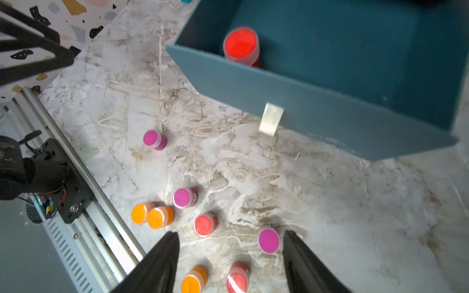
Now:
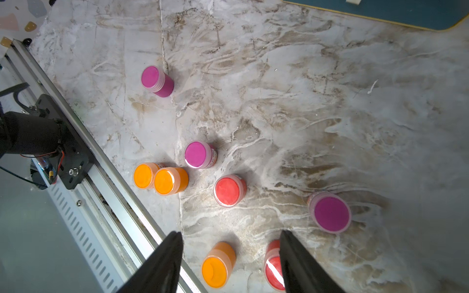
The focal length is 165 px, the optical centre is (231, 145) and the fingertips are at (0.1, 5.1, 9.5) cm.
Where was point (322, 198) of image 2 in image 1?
[263, 231]
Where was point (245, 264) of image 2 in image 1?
[214, 282]
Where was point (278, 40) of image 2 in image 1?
[241, 119]
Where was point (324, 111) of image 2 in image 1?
[269, 170]
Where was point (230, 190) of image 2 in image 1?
[205, 225]
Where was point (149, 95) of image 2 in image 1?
[146, 147]
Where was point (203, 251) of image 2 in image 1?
[183, 274]
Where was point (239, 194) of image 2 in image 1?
[211, 228]
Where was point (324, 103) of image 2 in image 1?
[269, 164]
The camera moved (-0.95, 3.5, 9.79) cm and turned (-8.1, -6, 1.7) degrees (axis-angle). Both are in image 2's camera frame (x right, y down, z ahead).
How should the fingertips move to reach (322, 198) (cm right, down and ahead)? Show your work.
Same point in image 1: (263, 231)
Lens distortion: small
With the camera's turn undone = (263, 231) rotated by (8.1, 6, -1.7) degrees = (281, 204)
Parallax in x = 281 - 322 = -41 px
Pixels from centre = 281 - 231 = 50 px
Depth = (focal length · move right - pixels from centre · move ahead) / parallax = (165 · (-0.95) - 50 · 9.79) / (-41) = (-156.75 - 489.5) / (-41) = -646.25 / (-41) = 15.8 cm
Right of the camera ≈ 8.8 cm
Down from the camera ≈ 4.8 cm
Offset = (right, down, depth) - fingertips = (8.8, 4.8, 15.8) - (0.1, 5.1, 9.5) = (8.7, -0.3, 6.3) cm
Between the fingers? no
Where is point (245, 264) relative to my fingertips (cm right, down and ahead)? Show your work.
Same point in image 1: (214, 282)
Lens distortion: small, but non-square pixels can throw off triangulation
Depth by eye ≈ 20.3 cm
Right of the camera ≈ 1.7 cm
Down from the camera ≈ 13.7 cm
Offset = (right, down, depth) - fingertips = (1.7, 13.7, 20.3) - (0.1, 5.1, 9.5) = (1.6, 8.6, 10.8) cm
Between the fingers? no
